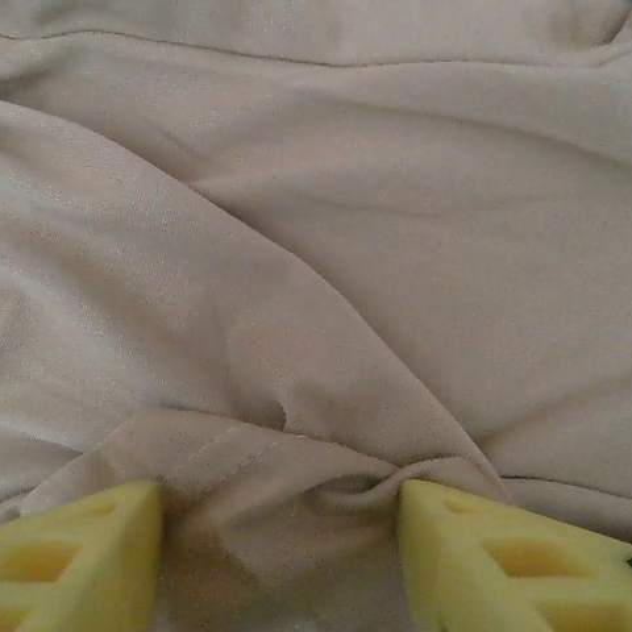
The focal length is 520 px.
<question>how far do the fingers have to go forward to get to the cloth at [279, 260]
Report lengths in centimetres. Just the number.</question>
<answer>2.7</answer>
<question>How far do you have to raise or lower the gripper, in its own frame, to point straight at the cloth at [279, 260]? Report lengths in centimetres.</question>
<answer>3.7 up</answer>
